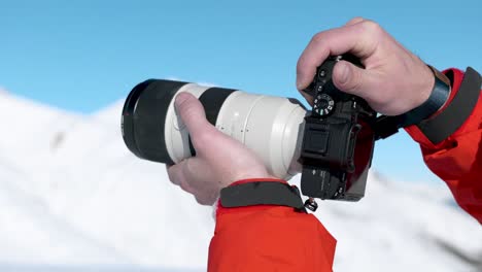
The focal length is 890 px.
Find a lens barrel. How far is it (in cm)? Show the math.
Position in the image: (148, 119)
Edge pixels: (142, 158), (155, 79)
Size in pixels = √((155 − 142)² + (158 − 79)²) = 80 px
Real size ≈ 8.4 cm
Depth = focal length × real size ÷ size in pixels = 890 × 8.4 ÷ 80 = 93.5 cm
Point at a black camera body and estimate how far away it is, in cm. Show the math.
Position in the image: (336, 139)
Edge pixels: (336, 57), (336, 199)
Size in pixels = 199 − 57 = 142 px
Real size ≈ 12.8 cm
Depth = focal length × real size ÷ size in pixels = 890 × 12.8 ÷ 142 = 80.2 cm
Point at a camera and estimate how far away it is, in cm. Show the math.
Position in the image: (266, 131)
Edge pixels: (124, 112), (393, 131)
Size in pixels = √((393 − 124)² + (131 − 112)²) = 270 px
Real size ≈ 26.3 cm
Depth = focal length × real size ÷ size in pixels = 890 × 26.3 ÷ 270 = 86.7 cm
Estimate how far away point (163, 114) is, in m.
0.917
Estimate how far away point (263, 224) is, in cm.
72.8
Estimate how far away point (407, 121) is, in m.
0.819
